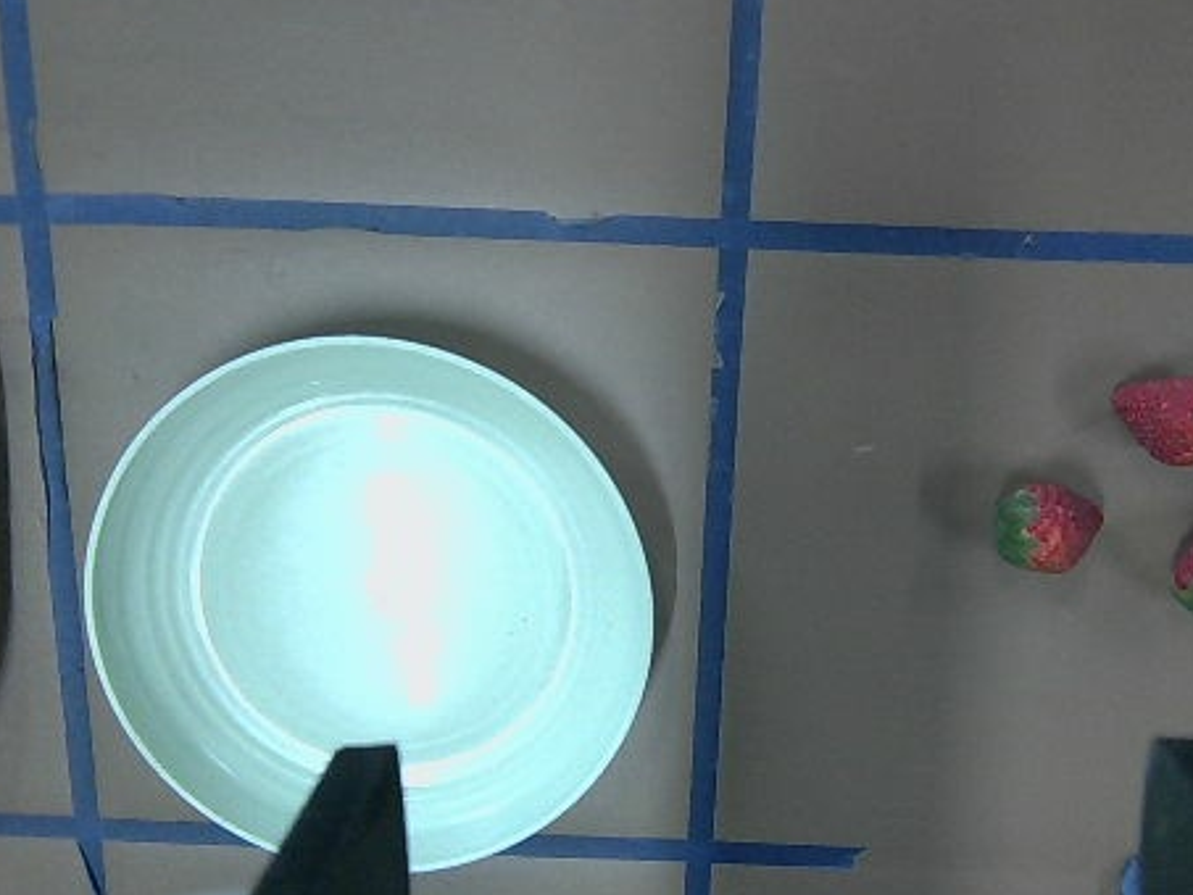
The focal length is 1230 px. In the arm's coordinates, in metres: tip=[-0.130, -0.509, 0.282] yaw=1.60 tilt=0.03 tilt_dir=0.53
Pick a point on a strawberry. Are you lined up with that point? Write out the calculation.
Strawberry: at (1183, 417)
Spot straight below the gripper: (720, 403)
Gap right in the image ≈ 0.152 m
Gap up in the image ≈ -0.002 m
Image right, in the arm's axes = (cos(yaw), sin(yaw)) = (cos(1.60), sin(1.60)) = (-0.029, 1.000)
Image up, in the arm's axes = (-sin(yaw), cos(yaw)) = (-1.000, -0.029)
Move = gap right · image right + gap up · image up = 0.152 · (-0.029, 1.000) + (-0.002) · (-1.000, -0.029) = (-0.002, 0.152) m
New position = tip + move = (-0.130, -0.509) + (-0.002, 0.152) = (-0.132, -0.357) m
Length of the move = √((-0.002)² + 0.152²) = 0.152 m
Lined up (within 0.02 m)? 0.152 ≥ 0.02, so no
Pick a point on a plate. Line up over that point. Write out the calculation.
Plate: at (359, 543)
Spot straight below the gripper: (720, 403)
Gap right in the image ≈ -0.129 m
Gap up in the image ≈ -0.048 m
Image right, in the arm's axes = (cos(yaw), sin(yaw)) = (cos(1.60), sin(1.60)) = (-0.029, 1.000)
Image up, in the arm's axes = (-sin(yaw), cos(yaw)) = (-1.000, -0.029)
Move = gap right · image right + gap up · image up = -0.129 · (-0.029, 1.000) + (-0.048) · (-1.000, -0.029) = (0.052, -0.128) m
New position = tip + move = (-0.130, -0.509) + (0.052, -0.128) = (-0.078, -0.637) m
Length of the move = √(0.052² + (-0.128)²) = 0.138 m
Lined up to begin with (within 0.02 m)? 0.138 ≥ 0.02, so no
